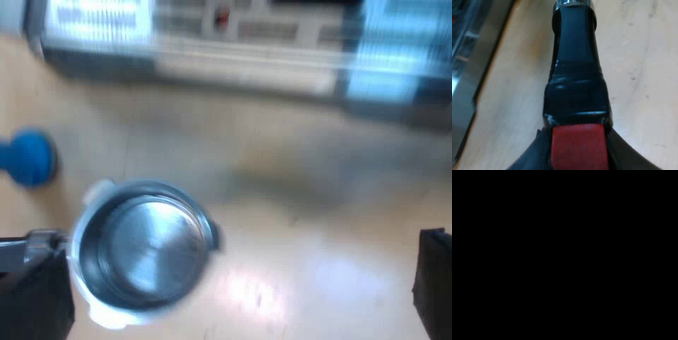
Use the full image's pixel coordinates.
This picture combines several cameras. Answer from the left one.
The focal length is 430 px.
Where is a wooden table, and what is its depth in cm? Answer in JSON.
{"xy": [318, 234], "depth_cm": 29.7}
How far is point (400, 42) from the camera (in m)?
0.228
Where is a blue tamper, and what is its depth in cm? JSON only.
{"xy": [27, 156], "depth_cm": 36.5}
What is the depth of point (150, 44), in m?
0.283
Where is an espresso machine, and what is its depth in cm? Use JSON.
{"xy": [212, 49], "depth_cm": 26.8}
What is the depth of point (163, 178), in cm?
34.3
